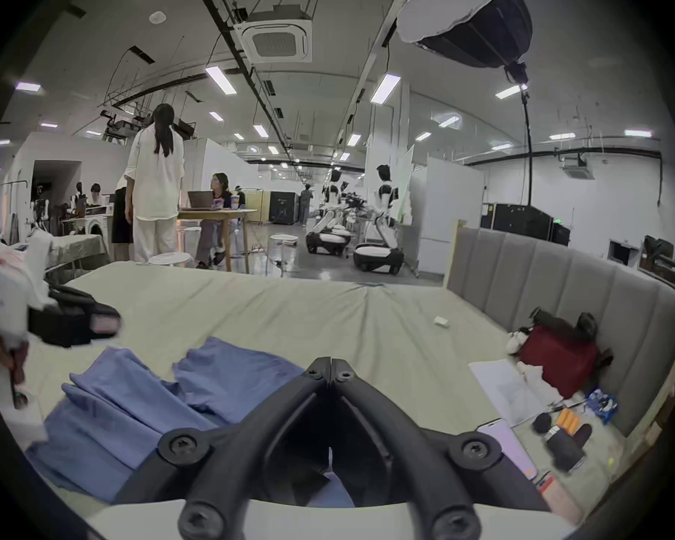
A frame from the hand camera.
### What's farther from the viewpoint: the spot at (295, 294) or the spot at (319, 93)?
The spot at (319, 93) is further away.

### What depth does the camera see the spot at (422, 257) at? No need to be exact.
Its depth is about 297 centimetres.

### camera to the spot at (365, 270) distance pls
No need to be exact.
295 centimetres from the camera.

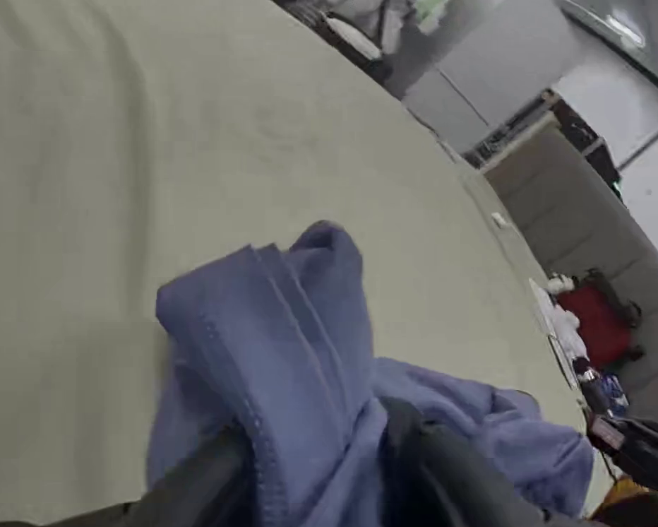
### What's farther from the viewpoint: the spot at (647, 1) or the spot at (336, 20)?
The spot at (647, 1) is further away.

### What depth does the camera see the spot at (140, 193) at? No need to be exact.
Its depth is about 24 centimetres.

### camera to the spot at (596, 294) distance pls
No need to be exact.
95 centimetres from the camera.

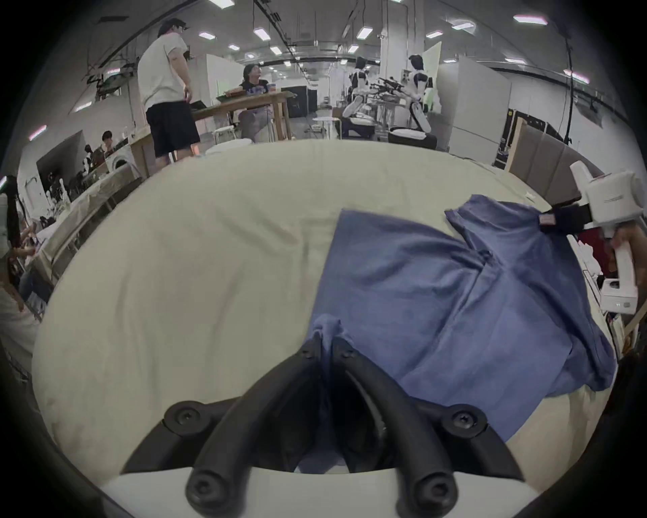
### What's farther from the viewpoint: the spot at (200, 248) or the spot at (258, 171)?
The spot at (258, 171) is further away.

### What depth does the camera see the spot at (245, 134) at? No need to be exact.
Its depth is about 175 centimetres.

### camera to the spot at (214, 182) distance pls
No need to be exact.
42 centimetres from the camera.

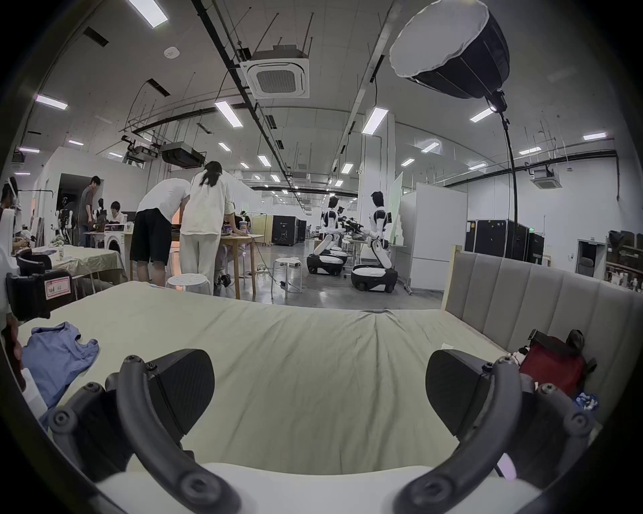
### What's farther from the viewpoint: the spot at (276, 394) or the spot at (304, 97)?
The spot at (304, 97) is further away.

### What depth does the camera see the spot at (385, 334) at? No need to be exact.
Its depth is about 68 centimetres.

### camera to the spot at (326, 314) distance pls
No need to be exact.
84 centimetres from the camera.

